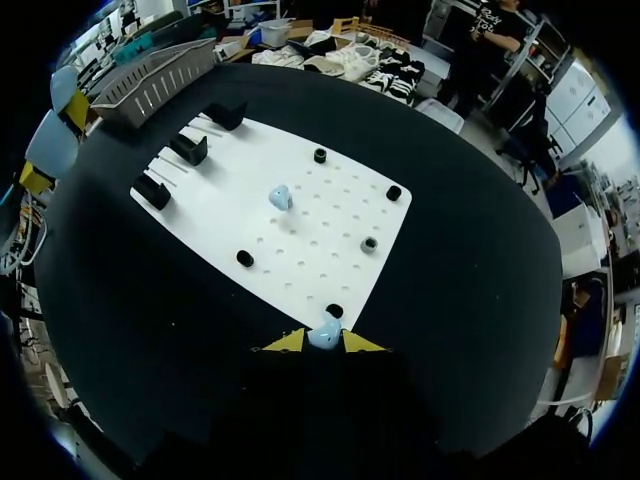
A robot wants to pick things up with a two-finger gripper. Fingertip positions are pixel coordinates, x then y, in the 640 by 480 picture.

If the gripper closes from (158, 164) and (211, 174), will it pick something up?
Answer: No

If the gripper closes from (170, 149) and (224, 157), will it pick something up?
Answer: Yes

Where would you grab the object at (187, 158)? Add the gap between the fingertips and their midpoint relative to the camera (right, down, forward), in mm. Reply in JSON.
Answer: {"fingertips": [[170, 177], [212, 136]], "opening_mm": 66, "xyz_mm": [-147, -105, 181]}

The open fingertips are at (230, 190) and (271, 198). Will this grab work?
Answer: No

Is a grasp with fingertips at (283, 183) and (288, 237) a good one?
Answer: Yes

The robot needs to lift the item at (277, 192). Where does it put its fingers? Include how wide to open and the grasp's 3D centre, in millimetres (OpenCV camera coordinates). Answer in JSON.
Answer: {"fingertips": [[261, 213], [303, 203]], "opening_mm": 36, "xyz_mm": [-35, -35, 171]}

